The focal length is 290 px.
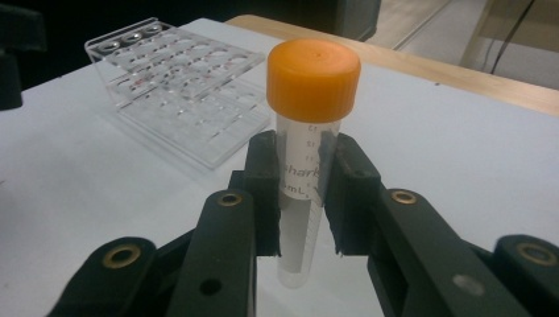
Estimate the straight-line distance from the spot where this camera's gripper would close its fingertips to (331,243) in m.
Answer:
0.100

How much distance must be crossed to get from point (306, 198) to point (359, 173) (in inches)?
0.65

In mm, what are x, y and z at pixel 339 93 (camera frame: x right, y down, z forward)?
(12, -13, 59)

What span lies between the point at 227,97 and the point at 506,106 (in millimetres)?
286

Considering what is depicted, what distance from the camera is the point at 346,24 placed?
4.931 feet

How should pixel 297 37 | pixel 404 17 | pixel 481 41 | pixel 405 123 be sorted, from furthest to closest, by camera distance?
1. pixel 404 17
2. pixel 481 41
3. pixel 297 37
4. pixel 405 123

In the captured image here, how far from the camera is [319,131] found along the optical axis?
0.225 feet

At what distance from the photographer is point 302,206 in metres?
0.084

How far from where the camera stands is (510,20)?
3.644ft

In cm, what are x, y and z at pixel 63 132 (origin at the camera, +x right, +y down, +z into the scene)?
(-21.8, -2.6, 28.8)

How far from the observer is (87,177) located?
0.244 m

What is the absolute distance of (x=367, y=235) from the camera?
0.263 ft

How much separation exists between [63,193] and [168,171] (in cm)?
8.3

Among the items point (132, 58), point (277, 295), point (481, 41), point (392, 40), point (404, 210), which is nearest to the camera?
point (404, 210)

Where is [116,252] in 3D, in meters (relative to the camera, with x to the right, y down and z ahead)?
(-0.030, 0.018, 0.053)

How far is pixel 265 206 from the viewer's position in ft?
0.248

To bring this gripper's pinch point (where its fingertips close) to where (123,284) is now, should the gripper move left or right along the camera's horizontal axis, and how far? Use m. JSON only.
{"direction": "left", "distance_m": 0.034}

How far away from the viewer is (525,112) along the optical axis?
286 mm

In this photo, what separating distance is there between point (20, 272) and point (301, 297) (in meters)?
0.183

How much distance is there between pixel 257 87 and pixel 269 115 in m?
0.059

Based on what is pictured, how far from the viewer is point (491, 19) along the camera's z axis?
1.170 metres

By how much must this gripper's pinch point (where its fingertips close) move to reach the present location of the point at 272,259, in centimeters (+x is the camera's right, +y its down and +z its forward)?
(-1.3, 6.0, 7.6)

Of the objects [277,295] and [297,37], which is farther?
[297,37]

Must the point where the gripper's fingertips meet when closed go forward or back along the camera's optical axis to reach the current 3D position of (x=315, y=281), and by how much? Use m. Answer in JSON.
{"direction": "forward", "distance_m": 0.064}

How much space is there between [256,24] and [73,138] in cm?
37.2

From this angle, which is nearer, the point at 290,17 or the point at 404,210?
the point at 404,210

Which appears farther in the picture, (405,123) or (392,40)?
(392,40)
